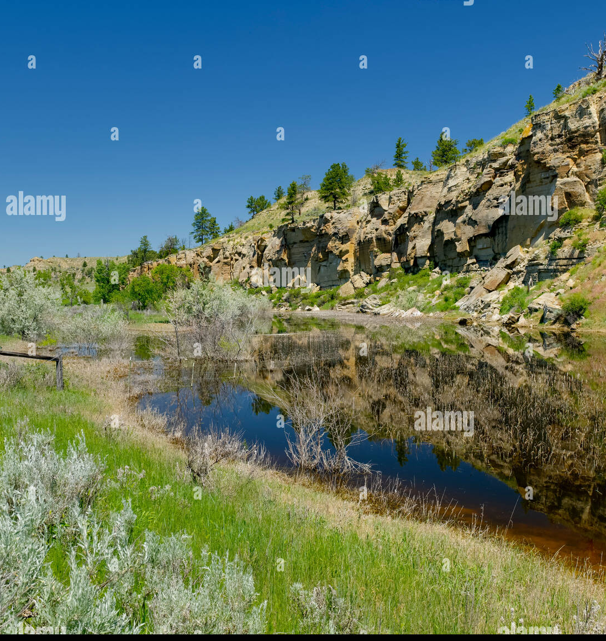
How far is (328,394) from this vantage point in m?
13.3

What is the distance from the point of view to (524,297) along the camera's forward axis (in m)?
34.8

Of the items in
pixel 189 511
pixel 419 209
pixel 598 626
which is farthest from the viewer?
pixel 419 209

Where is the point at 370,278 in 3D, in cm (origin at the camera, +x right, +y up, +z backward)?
(968, 605, -6258)

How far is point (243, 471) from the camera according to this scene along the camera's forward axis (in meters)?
7.83

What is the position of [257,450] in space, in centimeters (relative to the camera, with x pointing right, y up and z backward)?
(-110, -307, -1036)

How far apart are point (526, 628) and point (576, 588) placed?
2.12 meters

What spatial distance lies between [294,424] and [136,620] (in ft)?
29.3

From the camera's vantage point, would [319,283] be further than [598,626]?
Yes

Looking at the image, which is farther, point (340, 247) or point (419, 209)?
point (340, 247)

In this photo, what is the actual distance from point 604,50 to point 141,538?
62.6 metres

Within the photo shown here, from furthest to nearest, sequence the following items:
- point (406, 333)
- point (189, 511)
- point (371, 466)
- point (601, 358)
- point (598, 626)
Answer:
point (406, 333) → point (601, 358) → point (371, 466) → point (189, 511) → point (598, 626)

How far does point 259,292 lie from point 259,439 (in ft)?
206

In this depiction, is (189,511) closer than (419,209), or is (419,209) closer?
(189,511)

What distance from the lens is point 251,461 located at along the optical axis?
8.64 metres

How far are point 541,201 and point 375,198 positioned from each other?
27770 millimetres

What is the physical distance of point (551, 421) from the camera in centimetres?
1114

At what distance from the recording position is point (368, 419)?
12.5 metres

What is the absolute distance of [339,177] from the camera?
7297 cm

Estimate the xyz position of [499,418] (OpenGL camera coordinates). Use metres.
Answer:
(5.10, -2.52, -11.68)

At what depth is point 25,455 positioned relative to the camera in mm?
4606

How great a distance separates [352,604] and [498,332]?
29.1m

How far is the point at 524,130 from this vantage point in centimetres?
4329
